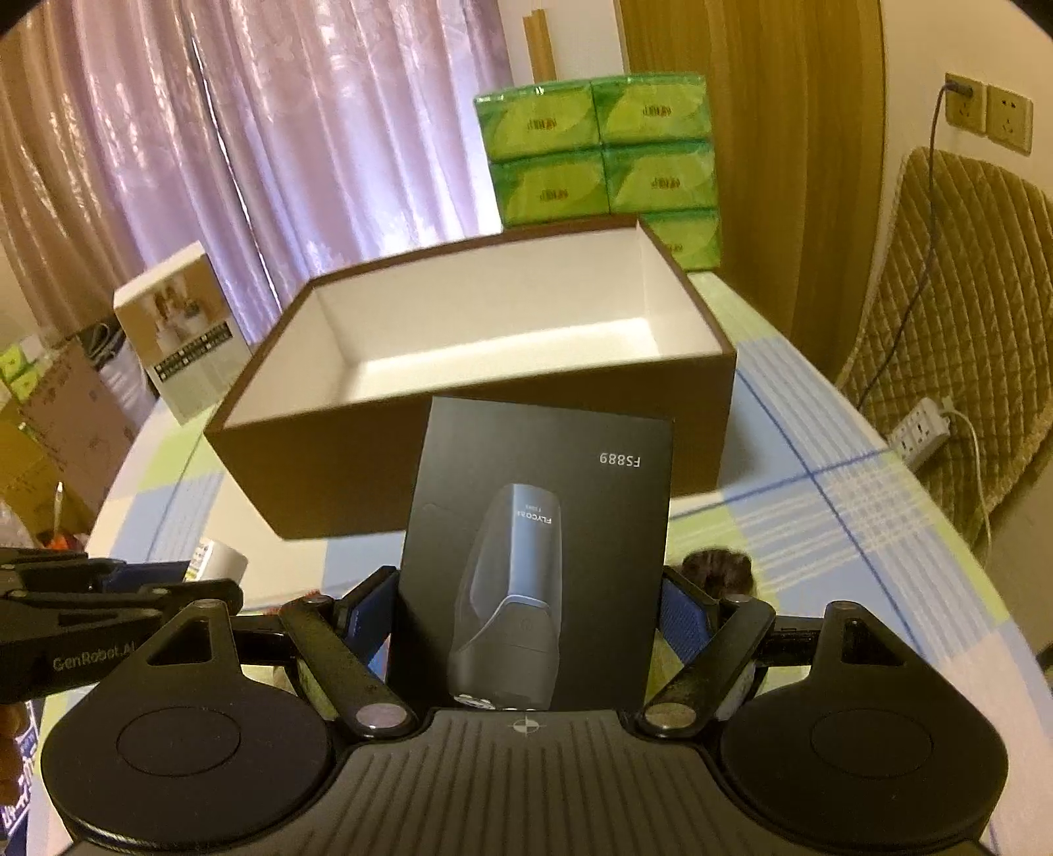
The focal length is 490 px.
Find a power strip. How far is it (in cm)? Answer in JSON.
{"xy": [923, 429], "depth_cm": 56.9}
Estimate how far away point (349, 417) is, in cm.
27.4
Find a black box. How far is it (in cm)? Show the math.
Pixel: (535, 551)
Endpoints: (403, 551), (660, 581)
Span in the image = √((660 − 403)² + (581 − 551)²) = 259 px
Actual span ≈ 7.0 cm
Depth = focal length × actual span / span in the image = 490 × 7.0 / 259 = 13.2 cm
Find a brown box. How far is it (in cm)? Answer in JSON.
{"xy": [579, 313], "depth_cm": 49.7}
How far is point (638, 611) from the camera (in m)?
0.121
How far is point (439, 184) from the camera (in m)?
1.260
